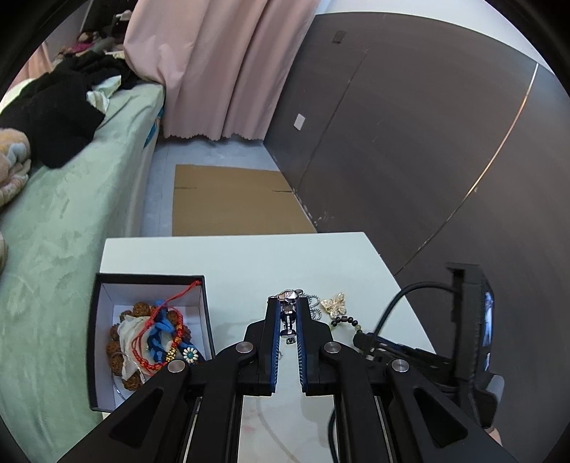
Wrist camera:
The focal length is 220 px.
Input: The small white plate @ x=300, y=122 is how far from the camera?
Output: 1.194 m
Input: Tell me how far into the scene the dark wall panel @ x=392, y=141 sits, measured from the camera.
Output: 0.680 m
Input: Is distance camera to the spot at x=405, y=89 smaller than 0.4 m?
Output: No
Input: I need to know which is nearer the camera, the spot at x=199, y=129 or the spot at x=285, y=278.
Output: The spot at x=285, y=278
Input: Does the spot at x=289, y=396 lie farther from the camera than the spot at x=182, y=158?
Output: No
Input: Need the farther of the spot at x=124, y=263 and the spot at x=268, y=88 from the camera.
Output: The spot at x=268, y=88
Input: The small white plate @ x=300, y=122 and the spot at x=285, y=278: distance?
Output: 1.162 m
